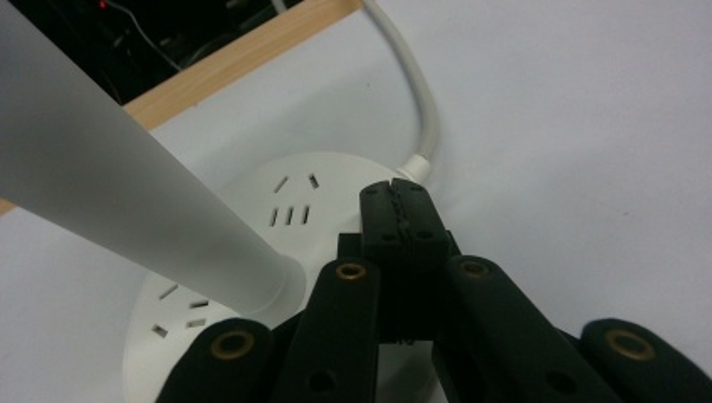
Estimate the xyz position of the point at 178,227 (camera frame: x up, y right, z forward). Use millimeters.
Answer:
(-5, -36, 74)

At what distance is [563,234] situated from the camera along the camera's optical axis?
129 mm

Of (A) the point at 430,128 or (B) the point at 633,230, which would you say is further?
(A) the point at 430,128

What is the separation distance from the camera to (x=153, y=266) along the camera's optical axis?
7.9cm

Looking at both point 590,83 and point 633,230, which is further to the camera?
point 590,83

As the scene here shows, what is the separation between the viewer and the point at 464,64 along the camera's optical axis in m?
0.19

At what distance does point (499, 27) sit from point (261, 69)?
153 millimetres

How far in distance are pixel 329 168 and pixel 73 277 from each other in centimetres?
17.2

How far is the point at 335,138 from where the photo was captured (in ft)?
0.63

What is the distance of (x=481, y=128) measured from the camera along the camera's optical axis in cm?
16.5

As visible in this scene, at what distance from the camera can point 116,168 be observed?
0.06 metres

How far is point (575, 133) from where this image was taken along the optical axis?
14.8cm

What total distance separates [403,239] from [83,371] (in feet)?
0.58

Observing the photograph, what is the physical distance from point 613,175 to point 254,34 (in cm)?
29.5

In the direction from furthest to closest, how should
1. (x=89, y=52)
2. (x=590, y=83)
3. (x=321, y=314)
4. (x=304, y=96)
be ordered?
1. (x=89, y=52)
2. (x=304, y=96)
3. (x=590, y=83)
4. (x=321, y=314)

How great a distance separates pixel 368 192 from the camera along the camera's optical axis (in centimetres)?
10.3

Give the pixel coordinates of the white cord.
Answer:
(420,108)

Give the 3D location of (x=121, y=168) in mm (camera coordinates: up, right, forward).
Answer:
(6, -40, 62)
